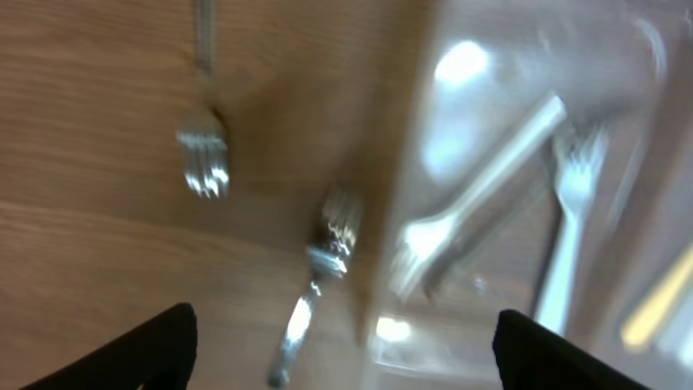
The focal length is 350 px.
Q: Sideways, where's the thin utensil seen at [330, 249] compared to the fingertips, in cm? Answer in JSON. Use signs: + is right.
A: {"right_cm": -1.2}
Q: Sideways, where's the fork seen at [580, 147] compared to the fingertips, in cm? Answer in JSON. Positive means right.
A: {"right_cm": 16.3}
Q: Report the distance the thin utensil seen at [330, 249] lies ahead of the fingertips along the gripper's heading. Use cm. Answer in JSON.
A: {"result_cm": 14.8}
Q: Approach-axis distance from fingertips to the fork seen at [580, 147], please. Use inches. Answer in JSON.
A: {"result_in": 6.4}
